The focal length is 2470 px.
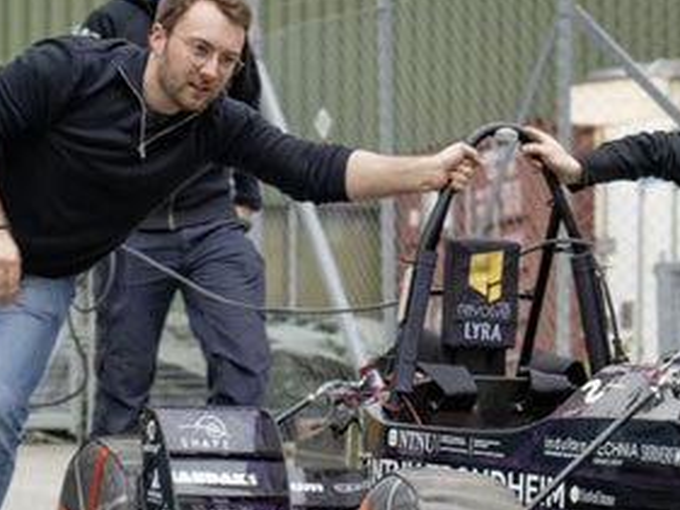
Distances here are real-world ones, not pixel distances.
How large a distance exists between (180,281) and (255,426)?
4.03 feet

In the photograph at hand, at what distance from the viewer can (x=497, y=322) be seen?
6759 mm

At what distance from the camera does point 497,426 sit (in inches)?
266

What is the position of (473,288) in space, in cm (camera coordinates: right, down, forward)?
(36, 9, 676)

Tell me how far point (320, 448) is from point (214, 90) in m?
1.22

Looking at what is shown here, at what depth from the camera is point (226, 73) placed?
6810mm

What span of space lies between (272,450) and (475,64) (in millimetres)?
15845

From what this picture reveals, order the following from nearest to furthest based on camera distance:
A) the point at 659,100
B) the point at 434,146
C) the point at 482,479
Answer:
the point at 482,479 → the point at 659,100 → the point at 434,146

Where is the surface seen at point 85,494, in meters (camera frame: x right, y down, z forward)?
(-0.74, 0.70, 7.28)

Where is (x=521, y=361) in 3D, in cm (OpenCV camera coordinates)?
(51, 30, 695)

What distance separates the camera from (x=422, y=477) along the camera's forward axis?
218 inches

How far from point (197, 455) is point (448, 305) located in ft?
2.63

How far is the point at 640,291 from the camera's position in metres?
16.0

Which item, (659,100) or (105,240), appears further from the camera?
(659,100)

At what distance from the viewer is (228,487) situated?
671cm

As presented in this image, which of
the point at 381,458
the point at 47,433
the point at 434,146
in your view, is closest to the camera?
the point at 381,458

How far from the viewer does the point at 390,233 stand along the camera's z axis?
14.2 m

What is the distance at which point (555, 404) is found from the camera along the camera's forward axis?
6750 mm

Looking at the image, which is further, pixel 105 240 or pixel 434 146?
pixel 434 146

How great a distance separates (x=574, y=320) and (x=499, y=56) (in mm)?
7343

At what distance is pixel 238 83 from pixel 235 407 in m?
1.70

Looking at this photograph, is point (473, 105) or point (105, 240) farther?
point (473, 105)

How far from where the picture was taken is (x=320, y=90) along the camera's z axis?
609 inches
